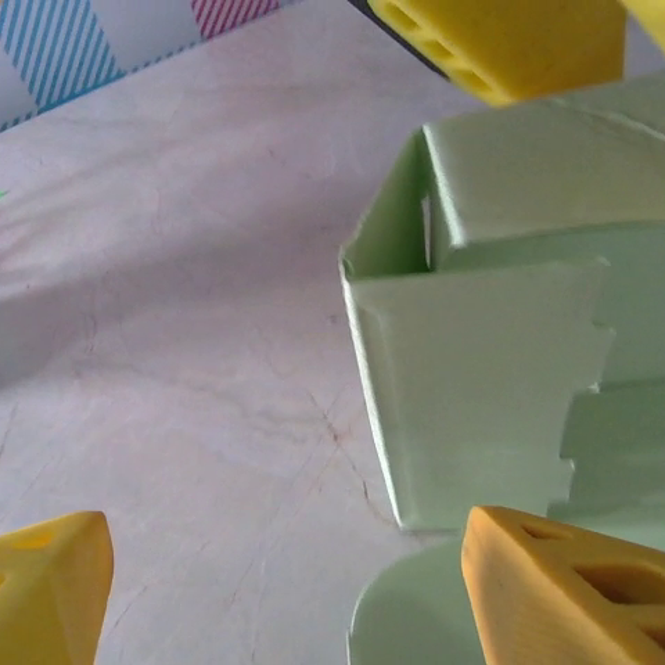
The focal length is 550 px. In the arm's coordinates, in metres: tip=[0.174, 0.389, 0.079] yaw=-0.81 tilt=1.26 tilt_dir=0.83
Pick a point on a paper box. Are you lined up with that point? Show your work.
Paper box: at (492, 376)
Going straight down, the gripper lands at: (342, 653)
Offset right in the picture ≈ 0.040 m
Offset up in the picture ≈ 0.024 m
Picture right, in the arm's axes = (cos(yaw), sin(yaw)) = (cos(-0.81), sin(-0.81)) = (0.689, -0.724)
Picture up, in the arm's axes = (-sin(yaw), cos(yaw)) = (0.724, 0.689)
Move = offset right × picture right + offset up × picture up = 0.040 × (0.689, -0.724) + 0.024 × (0.724, 0.689) = (0.045, -0.012) m
Target = tip + move = (0.174, 0.389) + (0.045, -0.012) = (0.219, 0.377) m
Length of the move = √(0.045² + (-0.012)²) = 0.047 m
Lined up (within 0.02 m)? 0.047 ≥ 0.02, so no
